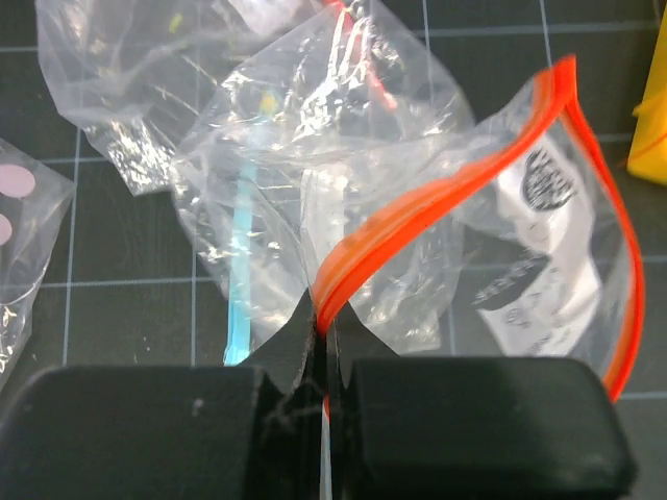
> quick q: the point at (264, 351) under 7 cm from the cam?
no
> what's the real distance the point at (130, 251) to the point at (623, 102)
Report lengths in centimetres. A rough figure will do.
45 cm
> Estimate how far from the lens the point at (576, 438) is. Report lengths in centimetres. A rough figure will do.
3 cm
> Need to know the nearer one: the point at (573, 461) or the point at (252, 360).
the point at (573, 461)
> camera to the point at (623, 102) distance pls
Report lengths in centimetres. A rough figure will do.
36 cm
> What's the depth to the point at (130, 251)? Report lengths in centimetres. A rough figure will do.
34 cm
